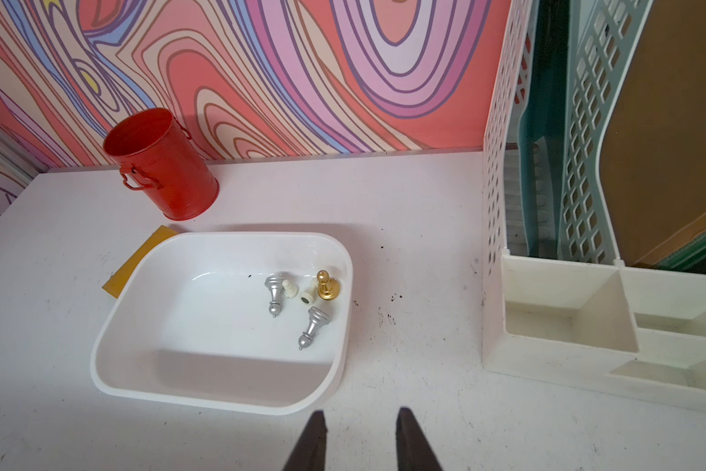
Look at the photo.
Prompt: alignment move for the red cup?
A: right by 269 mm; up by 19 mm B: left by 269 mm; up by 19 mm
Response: B

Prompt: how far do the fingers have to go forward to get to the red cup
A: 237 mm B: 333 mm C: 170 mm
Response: B

